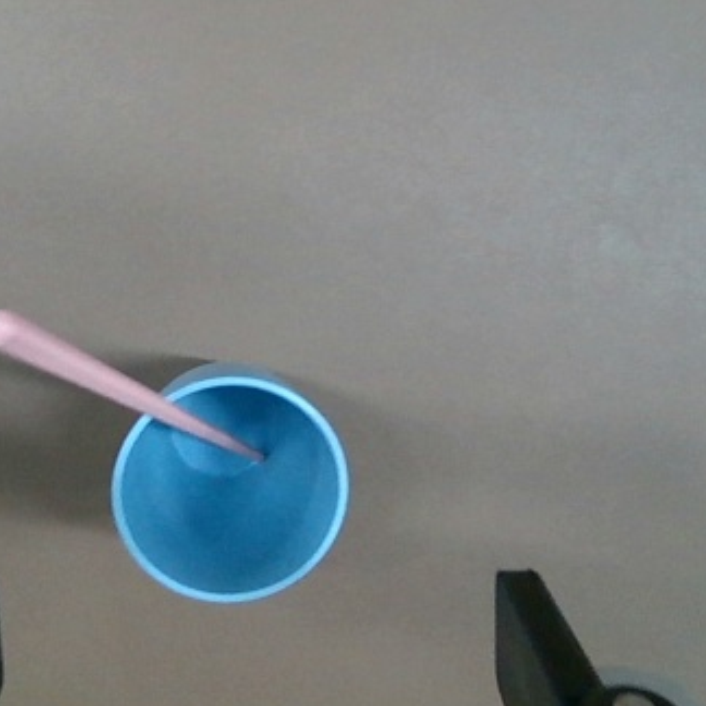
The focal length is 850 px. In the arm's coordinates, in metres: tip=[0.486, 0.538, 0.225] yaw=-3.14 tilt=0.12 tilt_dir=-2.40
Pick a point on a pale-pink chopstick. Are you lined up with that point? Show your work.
Pale-pink chopstick: pixel (5, 330)
Spot straight below the gripper: (237, 401)
Error right in the picture ≈ -0.052 m
Error up in the picture ≈ 0.048 m
Picture right, in the arm's axes = (cos(yaw), sin(yaw)) = (cos(-3.14), sin(-3.14)) = (-1.000, -0.002)
Picture up, in the arm's axes = (-sin(yaw), cos(yaw)) = (0.002, -1.000)
Move = error right * picture right + error up * picture up = -0.052 * (-1.000, -0.002) + 0.048 * (0.002, -1.000) = (0.052, -0.048) m
Goal = tip + move = (0.486, 0.538) + (0.052, -0.048) = (0.538, 0.490) m
Length of the move = sqrt(0.052^2 + (-0.048)^2) = 0.071 m
Lined up (within 0.02 m)? 0.071 >= 0.02, so no
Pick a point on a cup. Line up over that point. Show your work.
Cup: pixel (223, 526)
Spot straight below the gripper: (237, 401)
Error right in the picture ≈ -0.007 m
Error up in the picture ≈ -0.046 m
Picture right, in the arm's axes = (cos(yaw), sin(yaw)) = (cos(-3.14), sin(-3.14)) = (-1.000, -0.002)
Picture up, in the arm's axes = (-sin(yaw), cos(yaw)) = (0.002, -1.000)
Move = error right * picture right + error up * picture up = -0.007 * (-1.000, -0.002) + (-0.046) * (0.002, -1.000) = (0.007, 0.046) m
Goal = tip + move = (0.486, 0.538) + (0.007, 0.046) = (0.493, 0.584) m
Length of the move = sqrt(0.007^2 + 0.046^2) = 0.047 m
Lined up before moving (within 0.02 m)? 0.047 >= 0.02, so no
